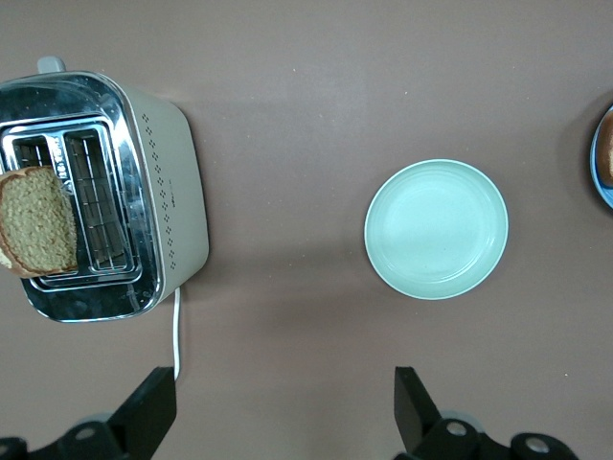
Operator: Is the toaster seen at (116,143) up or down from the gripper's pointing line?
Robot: up
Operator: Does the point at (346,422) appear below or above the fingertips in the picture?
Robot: below
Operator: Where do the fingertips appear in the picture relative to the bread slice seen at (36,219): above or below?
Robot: below
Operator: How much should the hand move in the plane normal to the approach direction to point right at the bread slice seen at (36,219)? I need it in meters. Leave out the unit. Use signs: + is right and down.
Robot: [-0.255, -0.059]
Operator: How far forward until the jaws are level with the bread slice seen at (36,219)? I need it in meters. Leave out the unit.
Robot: 0.198
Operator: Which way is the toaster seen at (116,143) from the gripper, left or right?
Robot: left
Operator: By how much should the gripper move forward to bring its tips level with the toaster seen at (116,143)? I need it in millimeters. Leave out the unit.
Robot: 200
